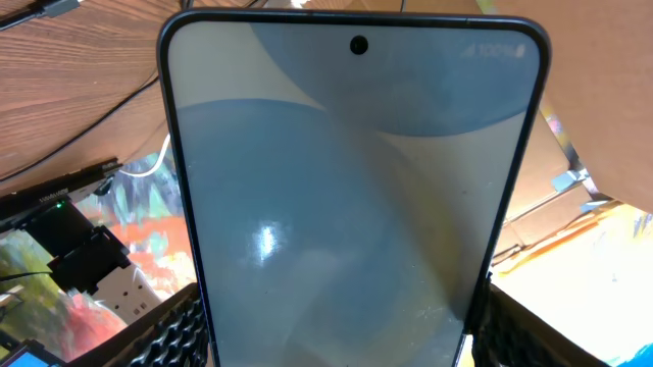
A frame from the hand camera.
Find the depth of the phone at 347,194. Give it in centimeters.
roughly 7.7 centimeters
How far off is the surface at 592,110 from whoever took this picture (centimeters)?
roughly 65.3 centimeters
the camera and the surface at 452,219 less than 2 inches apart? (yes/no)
no
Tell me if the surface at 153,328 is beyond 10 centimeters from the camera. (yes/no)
no
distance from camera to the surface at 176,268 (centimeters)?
roughly 120.9 centimeters
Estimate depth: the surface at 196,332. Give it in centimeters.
roughly 8.6 centimeters
